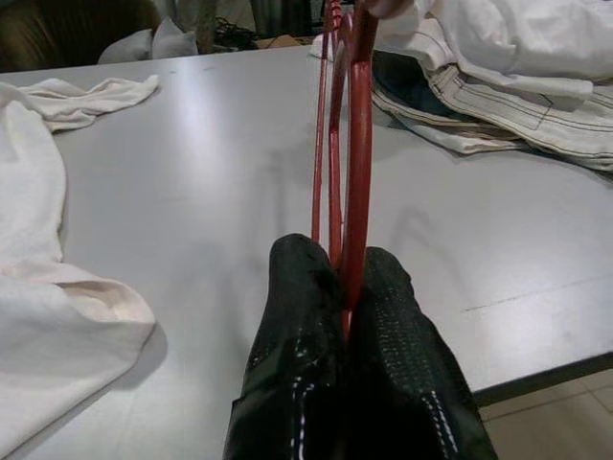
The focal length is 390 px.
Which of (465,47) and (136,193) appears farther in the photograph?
(465,47)

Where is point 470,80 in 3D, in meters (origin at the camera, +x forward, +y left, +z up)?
(0.376, -0.153, 0.142)

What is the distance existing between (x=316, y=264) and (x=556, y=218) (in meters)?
0.257

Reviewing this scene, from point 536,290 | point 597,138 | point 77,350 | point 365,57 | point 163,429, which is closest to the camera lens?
point 365,57

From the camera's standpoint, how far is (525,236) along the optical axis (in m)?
0.254

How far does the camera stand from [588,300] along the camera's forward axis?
210 millimetres

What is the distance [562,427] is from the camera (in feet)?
2.739

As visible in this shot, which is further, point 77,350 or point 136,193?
point 136,193

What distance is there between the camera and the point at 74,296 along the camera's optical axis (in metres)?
0.203

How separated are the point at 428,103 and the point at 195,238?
26.7 cm

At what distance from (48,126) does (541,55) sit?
0.496m

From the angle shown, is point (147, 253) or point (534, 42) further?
point (534, 42)

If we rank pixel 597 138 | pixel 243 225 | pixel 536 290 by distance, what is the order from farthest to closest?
pixel 597 138 > pixel 243 225 > pixel 536 290

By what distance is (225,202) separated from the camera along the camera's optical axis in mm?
294

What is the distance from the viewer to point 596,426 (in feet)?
2.738

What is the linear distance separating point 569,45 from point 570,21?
0.93 inches

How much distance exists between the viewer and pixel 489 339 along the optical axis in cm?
19.1

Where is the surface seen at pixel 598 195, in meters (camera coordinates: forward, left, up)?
(0.290, -0.213, 0.022)

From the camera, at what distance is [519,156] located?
13.42 inches

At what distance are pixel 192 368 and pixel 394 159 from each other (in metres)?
0.242

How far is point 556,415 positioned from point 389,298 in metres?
1.028

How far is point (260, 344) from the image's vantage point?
0.207 ft

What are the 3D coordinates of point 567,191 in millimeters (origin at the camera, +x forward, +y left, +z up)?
(296, -194, 26)
